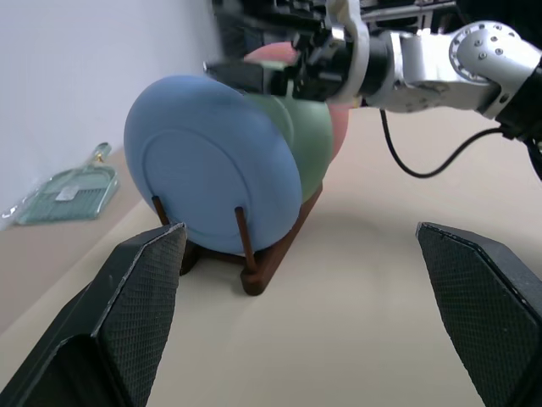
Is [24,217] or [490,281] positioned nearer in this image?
[490,281]

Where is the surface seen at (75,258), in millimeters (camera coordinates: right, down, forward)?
(-249, 68, 421)

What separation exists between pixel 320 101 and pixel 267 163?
72 mm

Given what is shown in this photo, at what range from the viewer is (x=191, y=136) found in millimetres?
269

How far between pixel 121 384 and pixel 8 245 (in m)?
0.542

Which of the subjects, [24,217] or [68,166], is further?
[68,166]

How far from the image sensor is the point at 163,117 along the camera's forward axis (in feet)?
0.891

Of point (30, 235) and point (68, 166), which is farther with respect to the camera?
point (68, 166)

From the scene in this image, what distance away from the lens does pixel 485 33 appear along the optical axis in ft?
0.841

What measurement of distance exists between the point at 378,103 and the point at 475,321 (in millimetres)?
239

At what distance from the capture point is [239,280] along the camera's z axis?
344 millimetres

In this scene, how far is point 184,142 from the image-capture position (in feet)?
0.905

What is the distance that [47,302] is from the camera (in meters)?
0.361

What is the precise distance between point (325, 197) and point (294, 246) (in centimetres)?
10.1

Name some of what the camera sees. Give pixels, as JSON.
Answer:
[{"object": "clear packet", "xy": [68, 191]}]

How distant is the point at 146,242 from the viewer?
3.06 inches

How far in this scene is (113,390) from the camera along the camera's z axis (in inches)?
2.45

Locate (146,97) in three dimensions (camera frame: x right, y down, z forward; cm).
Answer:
(-10.3, -8.8, 27.4)
